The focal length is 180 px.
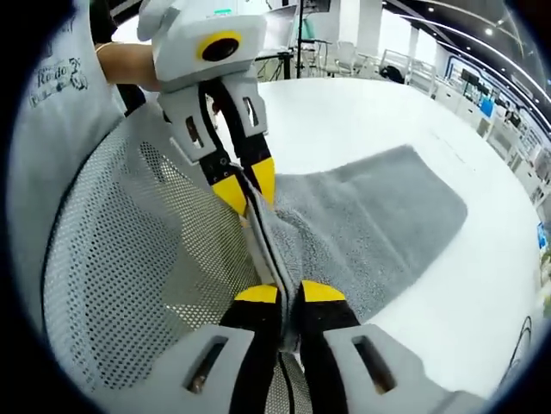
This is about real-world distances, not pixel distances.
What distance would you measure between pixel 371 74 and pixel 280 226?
11.044 ft

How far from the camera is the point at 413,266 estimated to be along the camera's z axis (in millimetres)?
171

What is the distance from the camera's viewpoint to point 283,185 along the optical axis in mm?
244

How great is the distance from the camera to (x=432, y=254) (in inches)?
6.94

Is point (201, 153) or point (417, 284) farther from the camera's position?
point (417, 284)

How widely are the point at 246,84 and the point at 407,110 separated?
2.067ft

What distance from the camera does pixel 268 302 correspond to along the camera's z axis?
8.3cm

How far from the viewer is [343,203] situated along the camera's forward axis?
0.730ft

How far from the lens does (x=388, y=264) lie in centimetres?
17.2

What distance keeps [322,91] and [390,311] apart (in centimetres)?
61.5

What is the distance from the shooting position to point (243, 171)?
0.497 feet

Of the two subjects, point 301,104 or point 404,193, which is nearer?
point 404,193

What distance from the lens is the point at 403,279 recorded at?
16.4 cm

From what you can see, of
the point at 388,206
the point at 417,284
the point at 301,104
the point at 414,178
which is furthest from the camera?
the point at 301,104

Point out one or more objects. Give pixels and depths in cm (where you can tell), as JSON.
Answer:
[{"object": "desk", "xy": [482, 293]}, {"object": "towel", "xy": [370, 224], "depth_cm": 19.8}]

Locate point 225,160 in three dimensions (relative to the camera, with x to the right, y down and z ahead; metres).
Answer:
(-0.046, -0.031, 0.134)

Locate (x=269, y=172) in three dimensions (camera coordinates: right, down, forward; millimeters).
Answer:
(-14, -25, 155)

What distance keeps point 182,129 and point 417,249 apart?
277 mm
